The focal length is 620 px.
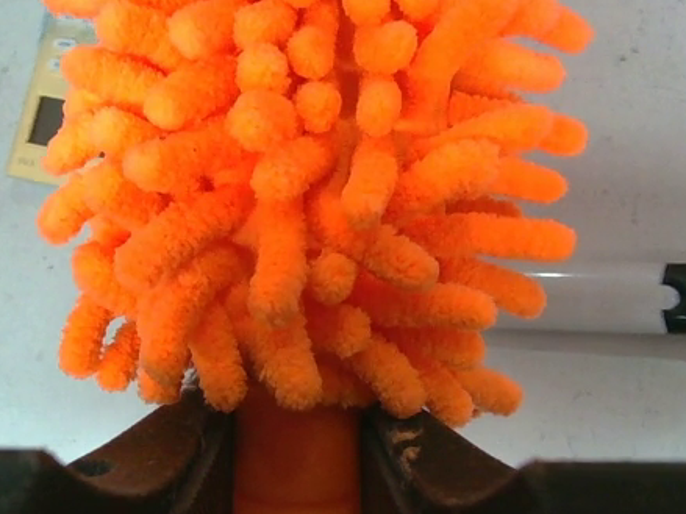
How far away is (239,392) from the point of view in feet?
0.326

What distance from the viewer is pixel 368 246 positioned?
0.315ft

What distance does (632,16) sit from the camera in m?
0.277

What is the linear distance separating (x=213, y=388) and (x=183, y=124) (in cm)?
4.2

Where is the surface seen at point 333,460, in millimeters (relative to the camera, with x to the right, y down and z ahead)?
(-2, 35, 106)

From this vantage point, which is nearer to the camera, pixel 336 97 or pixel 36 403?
pixel 336 97

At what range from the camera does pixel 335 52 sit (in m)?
0.099

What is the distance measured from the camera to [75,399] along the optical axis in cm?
27.1

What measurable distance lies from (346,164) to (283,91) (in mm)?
15

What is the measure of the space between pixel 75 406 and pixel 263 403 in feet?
0.664

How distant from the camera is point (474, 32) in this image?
0.320 feet

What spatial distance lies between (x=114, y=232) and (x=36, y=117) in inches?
8.30

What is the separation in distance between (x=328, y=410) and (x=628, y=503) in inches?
3.01

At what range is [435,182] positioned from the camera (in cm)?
9.6

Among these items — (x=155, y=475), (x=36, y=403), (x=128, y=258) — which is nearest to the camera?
(x=155, y=475)

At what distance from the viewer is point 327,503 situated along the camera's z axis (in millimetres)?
104

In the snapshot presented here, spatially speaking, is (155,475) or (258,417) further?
(258,417)

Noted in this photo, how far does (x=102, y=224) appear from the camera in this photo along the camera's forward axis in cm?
10.3

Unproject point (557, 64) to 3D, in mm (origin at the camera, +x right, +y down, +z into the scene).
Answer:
(36, -33, 109)

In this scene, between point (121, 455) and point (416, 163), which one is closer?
point (121, 455)

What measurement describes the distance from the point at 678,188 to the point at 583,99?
0.054 meters

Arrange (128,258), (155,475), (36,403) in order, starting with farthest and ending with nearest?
(36,403) > (128,258) > (155,475)

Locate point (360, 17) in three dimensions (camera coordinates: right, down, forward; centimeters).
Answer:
(0.2, -3.5, 9.3)
